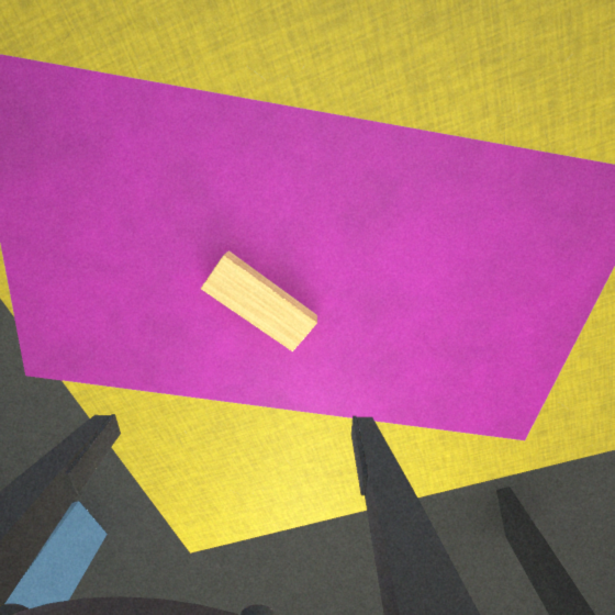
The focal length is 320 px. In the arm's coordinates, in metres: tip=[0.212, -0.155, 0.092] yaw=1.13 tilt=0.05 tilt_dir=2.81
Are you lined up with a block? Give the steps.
Block: at (259, 301)
Where the gripper would land: (281, 276)
Gap right in the picture ≈ -0.017 m
Gap up in the picture ≈ -0.017 m
Picture right, in the arm's axes = (cos(yaw), sin(yaw)) = (cos(1.13), sin(1.13)) = (0.427, 0.904)
Picture up, in the arm's axes = (-sin(yaw), cos(yaw)) = (-0.904, 0.427)
Move = gap right × picture right + gap up × picture up = -0.017 × (0.427, 0.904) + (-0.017) × (-0.904, 0.427) = (0.008, -0.023) m
New position = tip + move = (0.212, -0.155) + (0.008, -0.023) = (0.220, -0.178) m
Length of the move = √(0.008² + (-0.023)²) = 0.024 m
Lined up (within 0.02 m)? 0.024 ≥ 0.02, so no
